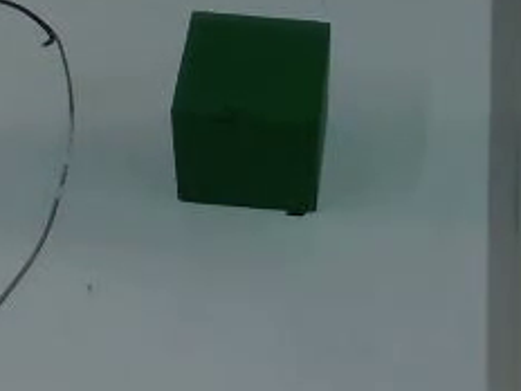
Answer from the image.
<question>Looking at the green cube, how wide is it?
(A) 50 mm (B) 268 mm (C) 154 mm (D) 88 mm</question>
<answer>A</answer>
